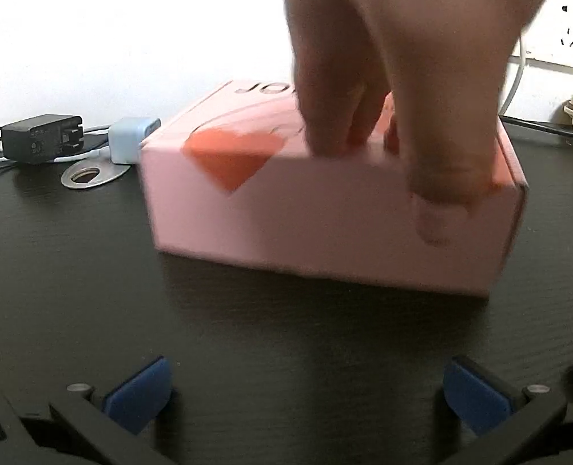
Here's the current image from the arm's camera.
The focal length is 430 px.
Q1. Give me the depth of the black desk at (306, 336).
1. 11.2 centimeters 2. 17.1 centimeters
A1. 2.

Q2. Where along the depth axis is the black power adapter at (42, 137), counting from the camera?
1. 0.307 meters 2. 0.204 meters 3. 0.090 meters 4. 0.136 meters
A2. 1.

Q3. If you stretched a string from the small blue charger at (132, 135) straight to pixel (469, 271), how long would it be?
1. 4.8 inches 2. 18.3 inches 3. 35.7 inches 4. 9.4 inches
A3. 4.

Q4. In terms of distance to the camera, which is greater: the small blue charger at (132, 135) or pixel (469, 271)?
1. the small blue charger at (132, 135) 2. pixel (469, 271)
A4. 1.

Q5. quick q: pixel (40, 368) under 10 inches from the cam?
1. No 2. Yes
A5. 2.

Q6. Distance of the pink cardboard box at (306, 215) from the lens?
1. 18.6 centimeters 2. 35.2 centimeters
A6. 1.

